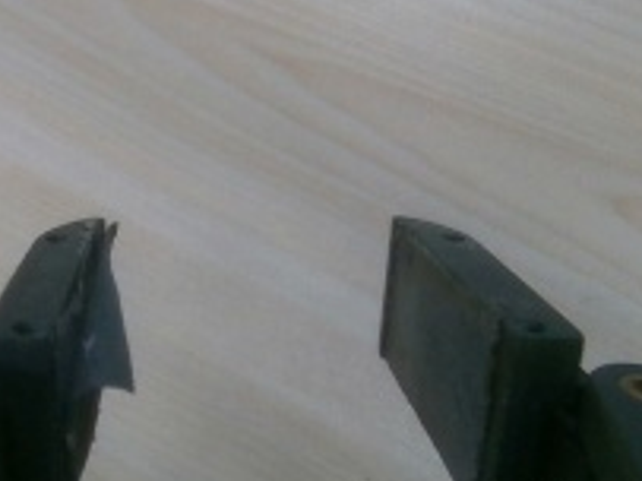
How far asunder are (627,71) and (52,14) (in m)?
0.161

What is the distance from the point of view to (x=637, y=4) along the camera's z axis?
21.0 cm

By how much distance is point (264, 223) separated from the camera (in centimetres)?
17.5

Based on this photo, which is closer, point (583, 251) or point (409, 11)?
point (583, 251)

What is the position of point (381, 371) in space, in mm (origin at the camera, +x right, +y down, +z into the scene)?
(13, 30, 165)

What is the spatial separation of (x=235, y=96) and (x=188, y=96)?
0.043ft

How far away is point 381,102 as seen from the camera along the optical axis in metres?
0.190

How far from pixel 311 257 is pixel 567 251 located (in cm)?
6.2

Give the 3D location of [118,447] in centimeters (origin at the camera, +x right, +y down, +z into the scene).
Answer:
(-4.6, 4.7, 15.1)

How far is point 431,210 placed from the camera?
0.181 m

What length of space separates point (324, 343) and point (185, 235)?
4.3 centimetres

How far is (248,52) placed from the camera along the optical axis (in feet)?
0.629

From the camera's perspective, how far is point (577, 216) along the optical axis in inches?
7.27

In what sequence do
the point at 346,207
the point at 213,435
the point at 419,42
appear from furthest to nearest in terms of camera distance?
the point at 419,42 → the point at 346,207 → the point at 213,435

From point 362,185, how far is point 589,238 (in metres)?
0.056

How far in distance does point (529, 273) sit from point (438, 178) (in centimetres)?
3.2

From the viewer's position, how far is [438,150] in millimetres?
187

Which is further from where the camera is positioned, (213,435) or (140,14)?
(140,14)

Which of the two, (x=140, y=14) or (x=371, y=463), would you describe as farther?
(x=140, y=14)

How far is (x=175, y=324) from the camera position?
16.3cm

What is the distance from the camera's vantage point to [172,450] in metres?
0.153

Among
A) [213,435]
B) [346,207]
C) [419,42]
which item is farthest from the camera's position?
[419,42]

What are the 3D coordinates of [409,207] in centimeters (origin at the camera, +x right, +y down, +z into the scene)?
(2.1, -0.8, 18.0)
